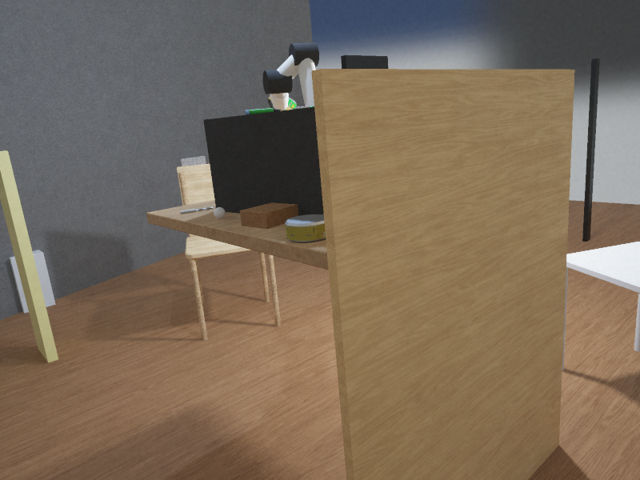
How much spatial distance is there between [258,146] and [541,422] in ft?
3.577

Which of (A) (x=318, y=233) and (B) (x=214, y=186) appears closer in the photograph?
(A) (x=318, y=233)

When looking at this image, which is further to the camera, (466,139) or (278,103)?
(278,103)

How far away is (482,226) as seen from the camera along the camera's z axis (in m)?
0.994

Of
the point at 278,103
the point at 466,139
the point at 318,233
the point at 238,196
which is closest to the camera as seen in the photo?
the point at 318,233

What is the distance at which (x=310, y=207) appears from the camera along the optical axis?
1000 millimetres

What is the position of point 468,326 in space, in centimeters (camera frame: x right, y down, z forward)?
(31.6, 18.5, 101.0)

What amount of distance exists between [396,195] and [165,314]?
231.9 cm

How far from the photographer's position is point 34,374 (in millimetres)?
2202

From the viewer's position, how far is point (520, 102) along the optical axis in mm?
1033

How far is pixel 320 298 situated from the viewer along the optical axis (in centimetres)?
282.6

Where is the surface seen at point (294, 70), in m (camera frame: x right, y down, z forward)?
(-0.081, -0.527, 1.476)

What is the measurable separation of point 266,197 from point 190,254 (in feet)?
4.305

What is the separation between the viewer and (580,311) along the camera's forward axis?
2.351 m

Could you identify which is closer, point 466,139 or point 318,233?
point 318,233

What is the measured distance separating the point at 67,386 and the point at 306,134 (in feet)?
5.810

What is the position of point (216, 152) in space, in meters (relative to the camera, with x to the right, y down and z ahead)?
(-0.256, -0.217, 1.173)

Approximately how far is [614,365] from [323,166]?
5.705 ft

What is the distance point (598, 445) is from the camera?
144.1 centimetres

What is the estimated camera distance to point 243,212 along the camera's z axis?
1.002 m

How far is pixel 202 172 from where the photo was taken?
8.529ft

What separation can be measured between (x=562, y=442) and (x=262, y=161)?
1.256 meters

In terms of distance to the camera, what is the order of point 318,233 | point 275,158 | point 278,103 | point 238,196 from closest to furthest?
point 318,233 < point 275,158 < point 238,196 < point 278,103
